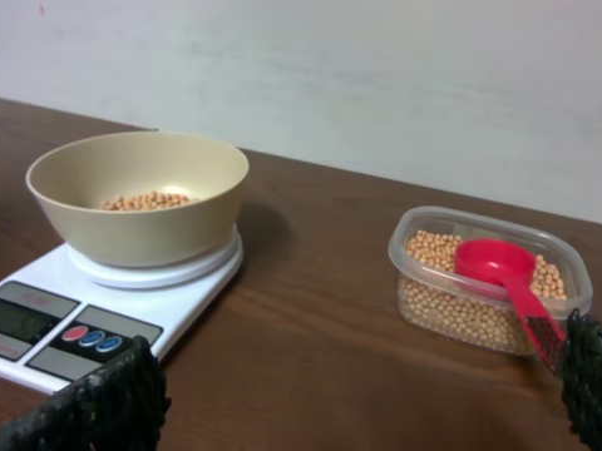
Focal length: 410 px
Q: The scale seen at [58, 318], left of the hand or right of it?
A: Left.
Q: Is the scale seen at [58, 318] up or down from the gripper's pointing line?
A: Down.
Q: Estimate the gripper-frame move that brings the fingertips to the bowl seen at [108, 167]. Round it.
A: Left 0.23 m, down 0.04 m, forward 0.30 m.
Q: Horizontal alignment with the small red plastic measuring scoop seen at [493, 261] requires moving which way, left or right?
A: Right.
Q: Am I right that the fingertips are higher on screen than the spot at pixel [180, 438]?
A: Yes.
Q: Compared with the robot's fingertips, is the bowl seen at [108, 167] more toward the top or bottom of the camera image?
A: Top.
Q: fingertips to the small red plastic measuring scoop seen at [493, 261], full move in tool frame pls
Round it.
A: Right 0.12 m, down 0.10 m, forward 0.23 m.
